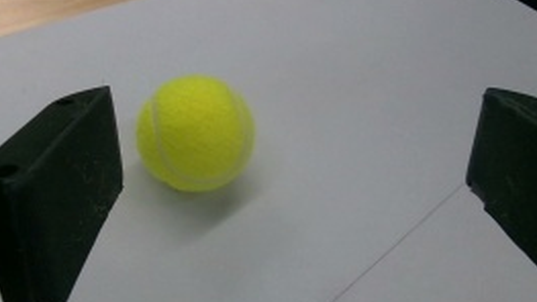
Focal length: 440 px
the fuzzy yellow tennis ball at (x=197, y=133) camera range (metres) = 0.226
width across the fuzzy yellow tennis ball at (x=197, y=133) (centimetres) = 6.3
